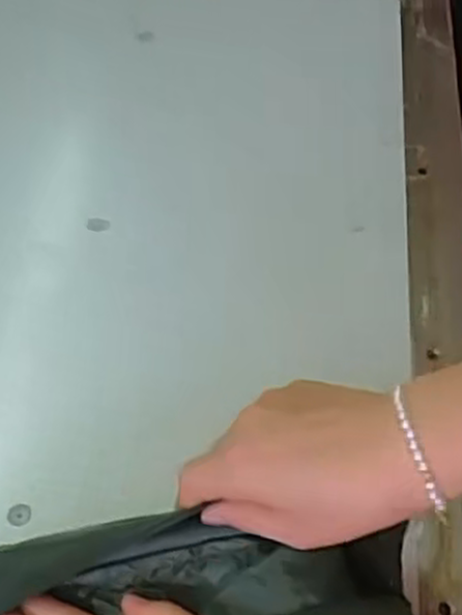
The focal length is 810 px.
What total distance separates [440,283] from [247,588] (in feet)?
1.030

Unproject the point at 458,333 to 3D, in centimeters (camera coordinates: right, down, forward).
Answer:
(16.0, 2.0, 58.1)

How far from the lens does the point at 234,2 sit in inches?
33.07

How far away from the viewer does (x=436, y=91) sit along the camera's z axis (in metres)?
0.762

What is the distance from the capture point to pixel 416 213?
658mm

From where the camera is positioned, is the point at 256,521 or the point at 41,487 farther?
the point at 41,487

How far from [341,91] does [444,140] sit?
119 mm

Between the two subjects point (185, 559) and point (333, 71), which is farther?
point (333, 71)

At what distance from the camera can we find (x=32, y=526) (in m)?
0.467

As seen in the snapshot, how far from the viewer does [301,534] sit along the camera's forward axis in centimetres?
35.3

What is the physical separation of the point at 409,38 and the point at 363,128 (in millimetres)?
121

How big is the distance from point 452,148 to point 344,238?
0.497 feet

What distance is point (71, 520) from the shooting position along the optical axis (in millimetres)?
470

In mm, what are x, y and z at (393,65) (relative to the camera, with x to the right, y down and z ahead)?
(147, -218, 770)

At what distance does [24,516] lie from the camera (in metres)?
0.472

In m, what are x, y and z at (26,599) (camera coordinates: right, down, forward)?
(-0.102, 0.147, 0.392)

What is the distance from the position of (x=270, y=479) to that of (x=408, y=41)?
571mm

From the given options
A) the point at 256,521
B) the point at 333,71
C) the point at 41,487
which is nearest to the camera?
the point at 256,521

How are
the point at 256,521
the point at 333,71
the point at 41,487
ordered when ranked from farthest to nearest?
the point at 333,71 > the point at 41,487 > the point at 256,521

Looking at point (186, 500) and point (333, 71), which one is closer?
point (186, 500)

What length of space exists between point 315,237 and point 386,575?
300 millimetres

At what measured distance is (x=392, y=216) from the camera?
642 mm

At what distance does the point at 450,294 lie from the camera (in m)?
0.605
